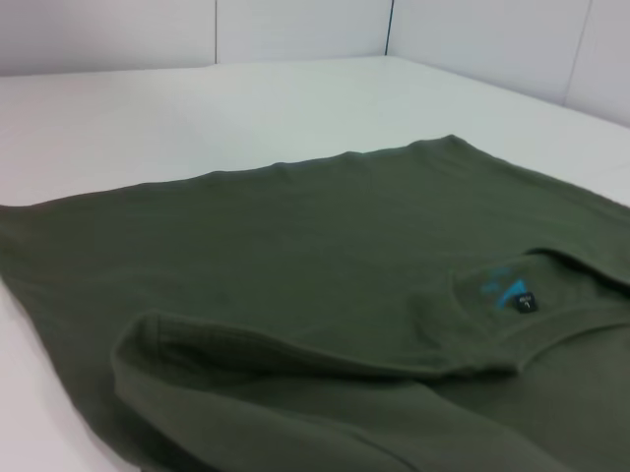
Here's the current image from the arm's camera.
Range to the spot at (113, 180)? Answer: 53.2 centimetres
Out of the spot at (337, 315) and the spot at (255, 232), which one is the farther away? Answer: The spot at (255, 232)
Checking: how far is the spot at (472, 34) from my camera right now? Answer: 105.4 centimetres
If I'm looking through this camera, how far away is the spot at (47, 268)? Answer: 39.0 centimetres
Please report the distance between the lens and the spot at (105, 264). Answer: 40.0 centimetres
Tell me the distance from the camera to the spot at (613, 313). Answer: 40.1 centimetres
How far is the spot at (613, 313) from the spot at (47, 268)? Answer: 37.1 centimetres
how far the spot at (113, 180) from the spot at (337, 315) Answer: 26.8 centimetres
